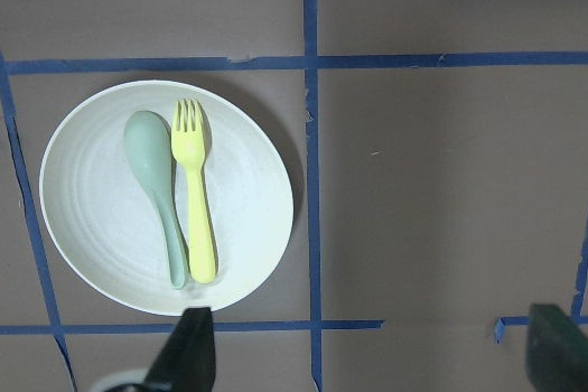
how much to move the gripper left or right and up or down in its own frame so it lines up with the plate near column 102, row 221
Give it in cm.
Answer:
20.8 cm to the left and 4.3 cm down
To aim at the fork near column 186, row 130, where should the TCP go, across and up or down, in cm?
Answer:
12.9 cm to the left and 3.3 cm up
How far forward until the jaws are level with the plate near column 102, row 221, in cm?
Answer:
26.8 cm
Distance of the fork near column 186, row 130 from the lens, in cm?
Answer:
40.2 cm
